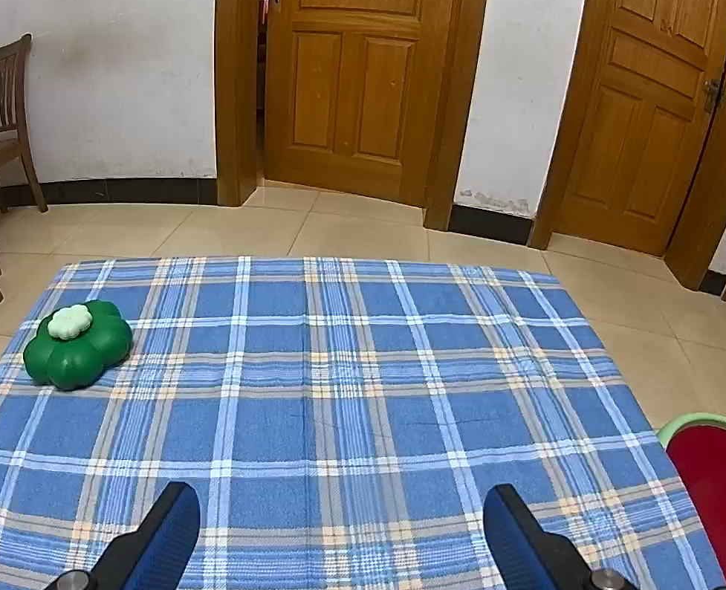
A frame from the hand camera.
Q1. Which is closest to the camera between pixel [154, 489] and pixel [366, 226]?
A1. Pixel [154, 489].

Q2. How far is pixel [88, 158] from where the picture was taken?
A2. Roughly 1.83 m.

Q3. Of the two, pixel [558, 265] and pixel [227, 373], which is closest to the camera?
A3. Pixel [227, 373].

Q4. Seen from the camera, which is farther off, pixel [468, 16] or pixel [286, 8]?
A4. Pixel [286, 8].

